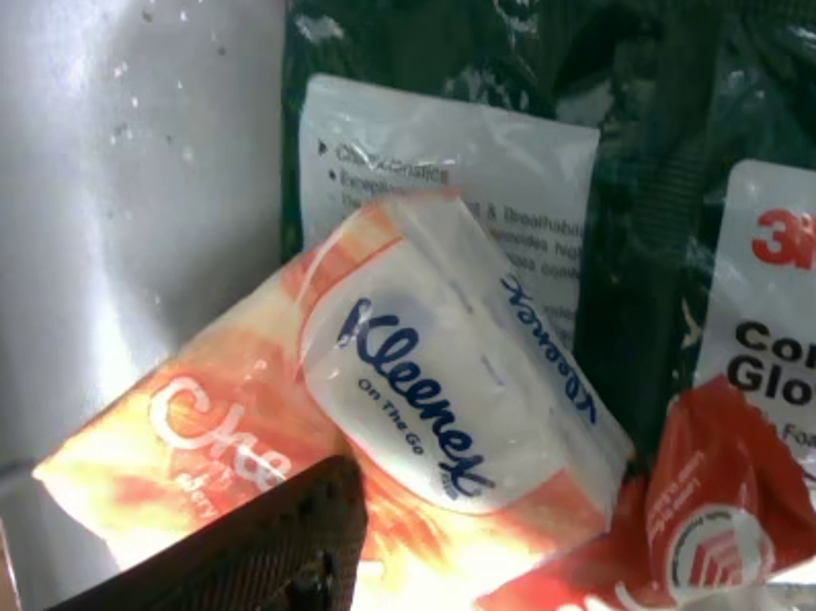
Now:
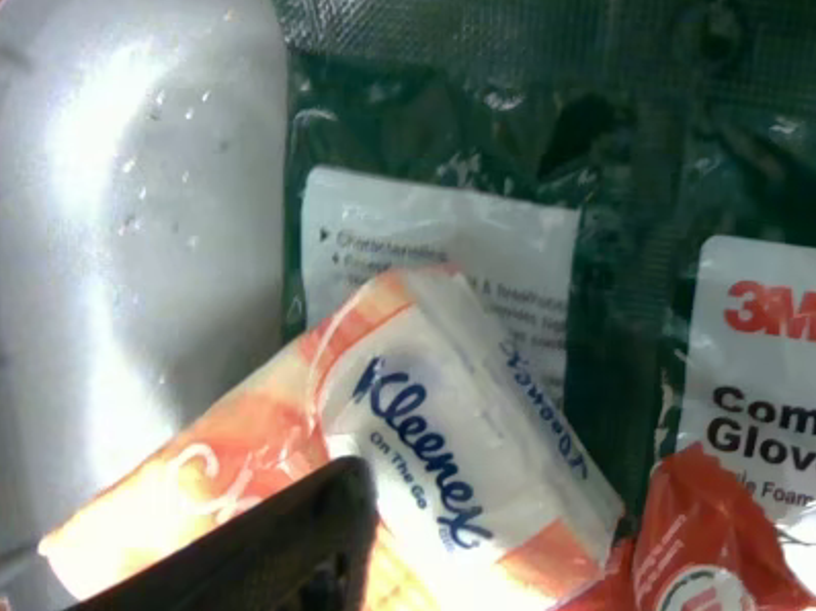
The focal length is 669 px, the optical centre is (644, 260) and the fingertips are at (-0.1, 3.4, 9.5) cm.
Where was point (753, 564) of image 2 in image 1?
[773, 507]
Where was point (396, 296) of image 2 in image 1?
[383, 230]
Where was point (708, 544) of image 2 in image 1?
[726, 484]
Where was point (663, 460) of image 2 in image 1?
[681, 395]
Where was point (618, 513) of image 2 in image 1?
[627, 456]
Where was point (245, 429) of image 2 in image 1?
[230, 365]
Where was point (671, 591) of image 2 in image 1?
[686, 531]
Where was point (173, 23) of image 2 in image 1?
out of view
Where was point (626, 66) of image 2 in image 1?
out of view
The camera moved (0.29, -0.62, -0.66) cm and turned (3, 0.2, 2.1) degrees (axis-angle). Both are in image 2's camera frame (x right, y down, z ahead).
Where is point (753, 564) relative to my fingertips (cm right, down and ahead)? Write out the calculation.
Match in image 1: (773, 507)
Lens distortion: small
Without the rotation = (773, 507) rotated by (-3, -0.2, -2.1) degrees = (783, 542)
Shift in x = 783 − 753 = 30 px
Pixels from centre = 783 − 644 = 139 px
Depth = (focal length × move right − pixels from centre × move ahead) ÷ shift = (669 × 0.29 − 139 × (-0.66)) ÷ 30 = (194.01 − (-91.74)) ÷ 30 = 285.75 ÷ 30 = 9.5 cm
Right of the camera = (x − centre x) × depth ÷ focal length = (753 − 644) × 9.5 ÷ 669 = 1.5 cm
Down from the camera = (y − centre y) × depth ÷ focal length = (564 − 260) × 9.5 ÷ 669 = 4.3 cm
From the fingertips = (right, down, depth) − fingertips = (1.5, 4.3, 9.5) − (-0.1, 3.4, 9.5) = (1.6, 0.9, 0.0) cm
Between the fingers? yes
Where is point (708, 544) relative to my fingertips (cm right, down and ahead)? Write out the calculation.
Match in image 1: (726, 484)
Lens distortion: small
Without the rotation = (726, 484) rotated by (-3, -0.2, -2.1) degrees = (734, 520)
Shift in x = 734 − 708 = 26 px
Pixels from centre = 734 − 644 = 90 px
Depth = (focal length × move right − pixels from centre × move ahead) ÷ shift = (669 × 0.29 − 90 × (-0.66)) ÷ 26 = (194.01 − (-59.4)) ÷ 26 = 253.41 ÷ 26 = 9.7 cm
Right of the camera = (x − centre x) × depth ÷ focal length = (708 − 644) × 9.7 ÷ 669 = 0.9 cm
Down from the camera = (y − centre y) × depth ÷ focal length = (544 − 260) × 9.7 ÷ 669 = 4.1 cm
From the fingertips = (right, down, depth) − fingertips = (0.9, 4.1, 9.7) − (-0.1, 3.4, 9.5) = (1.0, 0.7, 0.2) cm
Between the fingers? yes
